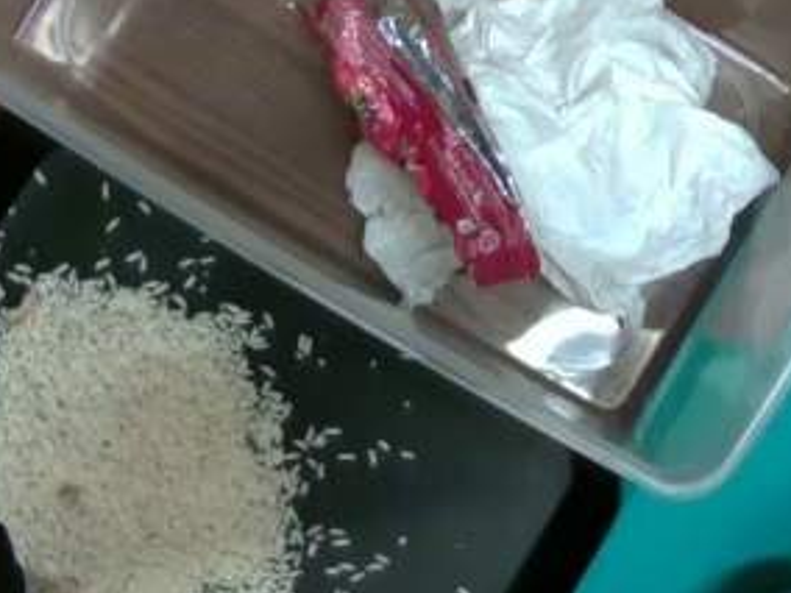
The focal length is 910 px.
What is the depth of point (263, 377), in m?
0.36
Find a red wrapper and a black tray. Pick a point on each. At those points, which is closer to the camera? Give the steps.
Red wrapper: pixel (377, 23), depth ≈ 32.2 cm
Black tray: pixel (499, 505), depth ≈ 36.4 cm
Depths: 32.2 < 36.4
Closer: red wrapper
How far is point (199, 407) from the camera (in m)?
0.36
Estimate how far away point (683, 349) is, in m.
0.36
